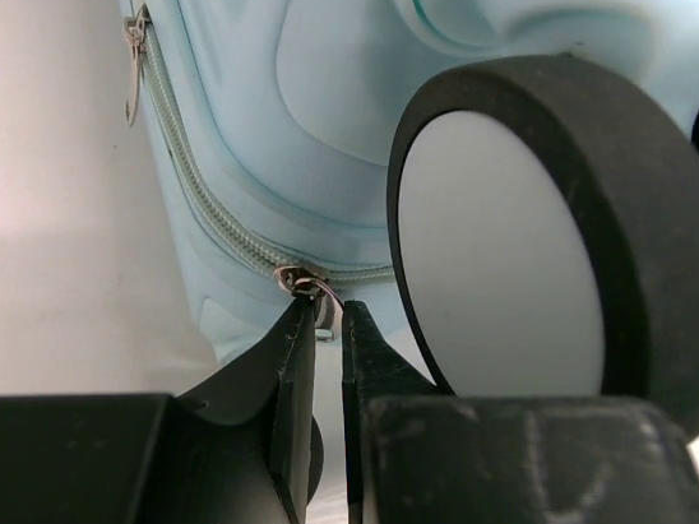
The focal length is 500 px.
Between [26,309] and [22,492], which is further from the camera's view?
[26,309]

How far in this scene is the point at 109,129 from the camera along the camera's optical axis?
0.858 ft

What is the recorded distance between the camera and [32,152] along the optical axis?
0.794 ft

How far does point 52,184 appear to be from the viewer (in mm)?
237

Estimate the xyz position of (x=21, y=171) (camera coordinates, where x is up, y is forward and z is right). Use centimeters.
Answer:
(4.3, 23.6, -15.8)

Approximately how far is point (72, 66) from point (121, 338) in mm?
165

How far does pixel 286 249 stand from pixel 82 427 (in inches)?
5.94

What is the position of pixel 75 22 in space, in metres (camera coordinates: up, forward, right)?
(0.144, 0.293, -0.164)

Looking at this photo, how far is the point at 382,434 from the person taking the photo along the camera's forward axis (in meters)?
0.033

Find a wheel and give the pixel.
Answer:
(536, 247)

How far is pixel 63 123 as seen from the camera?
0.255 metres

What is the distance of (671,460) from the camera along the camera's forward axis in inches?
1.31

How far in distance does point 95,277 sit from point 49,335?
31 millimetres

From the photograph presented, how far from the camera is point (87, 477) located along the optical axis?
1.25 inches

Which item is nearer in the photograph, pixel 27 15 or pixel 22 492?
pixel 22 492

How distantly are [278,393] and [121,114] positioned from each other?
24.2 centimetres

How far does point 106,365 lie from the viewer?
0.676 feet

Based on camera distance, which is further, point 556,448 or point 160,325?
point 160,325
